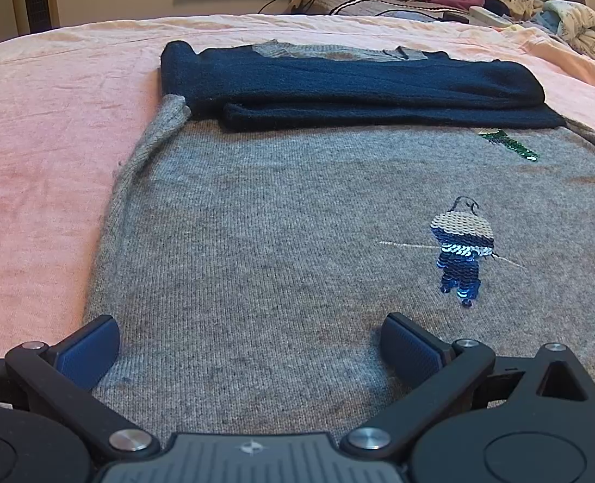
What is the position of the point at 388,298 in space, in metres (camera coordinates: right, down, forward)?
(0.036, 0.023, 0.157)

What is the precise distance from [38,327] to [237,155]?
0.144m

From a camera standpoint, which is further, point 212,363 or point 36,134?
point 36,134

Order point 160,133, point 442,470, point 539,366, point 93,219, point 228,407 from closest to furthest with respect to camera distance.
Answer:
point 442,470 → point 539,366 → point 228,407 → point 93,219 → point 160,133

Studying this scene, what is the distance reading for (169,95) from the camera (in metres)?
0.258

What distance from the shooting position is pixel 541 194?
0.747 feet

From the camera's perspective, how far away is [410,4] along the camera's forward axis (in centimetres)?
101.4

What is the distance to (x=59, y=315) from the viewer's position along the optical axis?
0.451ft

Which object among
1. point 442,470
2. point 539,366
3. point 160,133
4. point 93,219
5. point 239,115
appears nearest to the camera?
point 442,470

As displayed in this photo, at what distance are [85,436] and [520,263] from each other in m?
0.189

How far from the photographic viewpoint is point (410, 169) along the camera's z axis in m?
0.230

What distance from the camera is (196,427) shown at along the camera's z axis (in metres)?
0.111

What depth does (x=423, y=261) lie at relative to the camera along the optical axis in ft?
0.576

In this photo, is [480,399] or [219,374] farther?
[219,374]

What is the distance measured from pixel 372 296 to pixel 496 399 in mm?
74

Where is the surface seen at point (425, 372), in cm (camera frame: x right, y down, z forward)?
(3.6, 3.7, 10.6)

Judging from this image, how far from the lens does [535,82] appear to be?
1.100ft

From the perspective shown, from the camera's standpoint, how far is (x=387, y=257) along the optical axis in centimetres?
17.6

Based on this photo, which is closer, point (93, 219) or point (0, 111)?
point (93, 219)

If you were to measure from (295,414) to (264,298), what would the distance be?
0.049m

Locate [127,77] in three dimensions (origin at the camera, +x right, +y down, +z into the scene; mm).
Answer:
(-156, -153, 334)

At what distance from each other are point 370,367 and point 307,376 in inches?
0.87

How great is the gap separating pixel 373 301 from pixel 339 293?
0.014 meters
